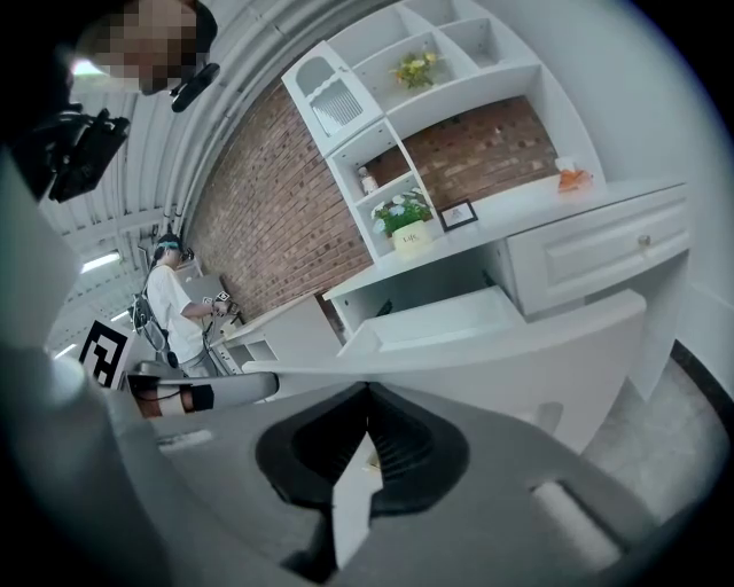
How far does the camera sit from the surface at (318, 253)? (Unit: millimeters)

about 1186 millimeters

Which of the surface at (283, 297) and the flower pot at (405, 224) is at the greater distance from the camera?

the surface at (283, 297)

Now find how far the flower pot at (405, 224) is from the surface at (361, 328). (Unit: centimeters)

about 34.2 centimeters

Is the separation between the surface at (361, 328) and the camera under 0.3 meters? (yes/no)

no

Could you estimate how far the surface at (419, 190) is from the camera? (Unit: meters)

about 0.477 meters

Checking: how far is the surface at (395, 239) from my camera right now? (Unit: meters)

about 0.536 meters

